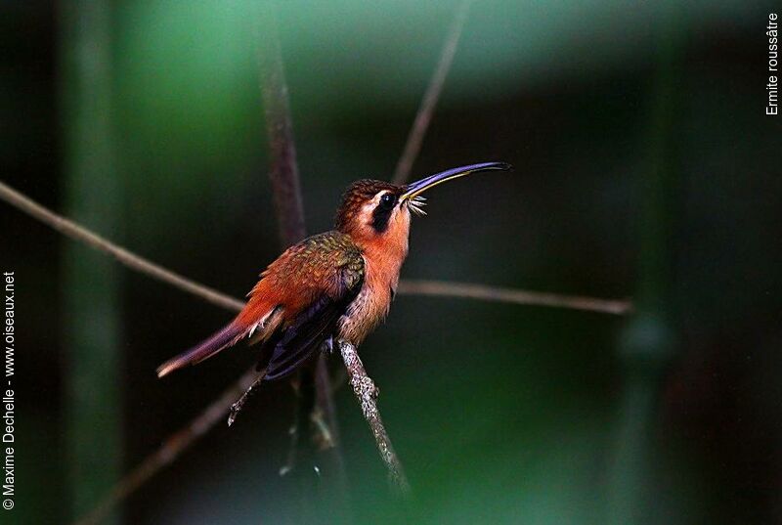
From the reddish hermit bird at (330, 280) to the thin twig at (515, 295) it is 44 millimetres.
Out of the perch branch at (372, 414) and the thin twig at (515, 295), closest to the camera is the perch branch.
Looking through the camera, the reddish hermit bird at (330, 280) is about 360 millimetres away.
